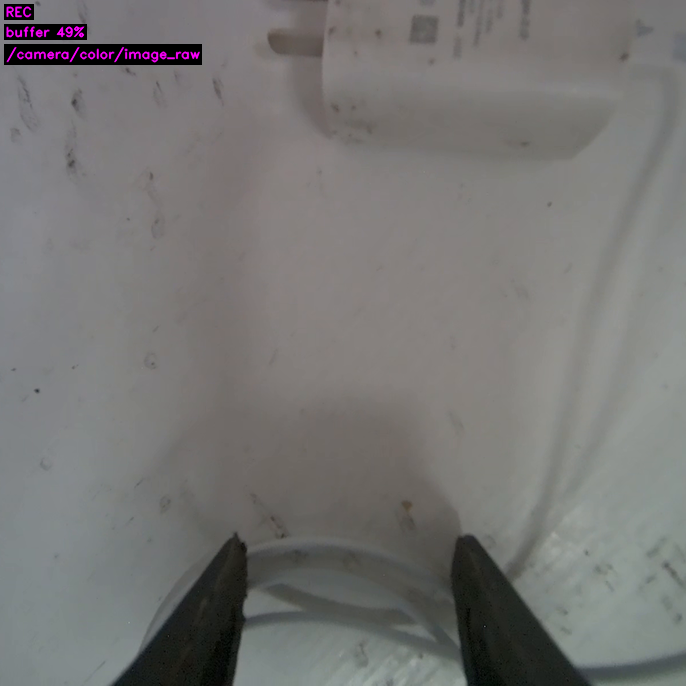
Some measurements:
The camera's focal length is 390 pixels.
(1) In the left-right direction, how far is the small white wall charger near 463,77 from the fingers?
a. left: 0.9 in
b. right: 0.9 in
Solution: b. right: 0.9 in
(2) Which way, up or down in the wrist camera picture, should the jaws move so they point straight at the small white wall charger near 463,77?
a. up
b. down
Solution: a. up
